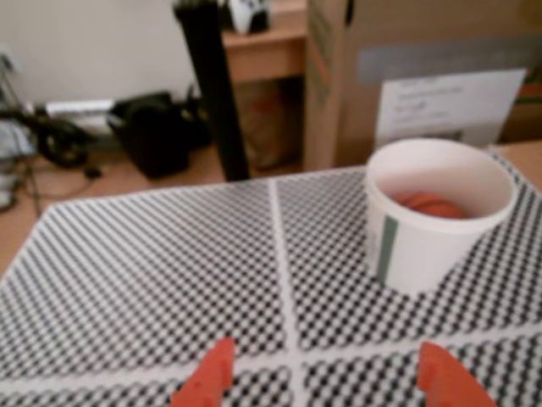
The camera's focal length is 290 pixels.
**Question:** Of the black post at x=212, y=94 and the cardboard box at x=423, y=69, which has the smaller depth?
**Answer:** the black post

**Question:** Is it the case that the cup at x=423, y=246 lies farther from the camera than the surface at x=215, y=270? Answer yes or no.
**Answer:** no

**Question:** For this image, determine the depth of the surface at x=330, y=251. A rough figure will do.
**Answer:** approx. 0.27 meters

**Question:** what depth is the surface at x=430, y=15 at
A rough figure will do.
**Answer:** approx. 0.35 meters

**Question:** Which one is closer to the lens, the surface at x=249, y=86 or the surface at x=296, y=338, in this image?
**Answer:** the surface at x=296, y=338

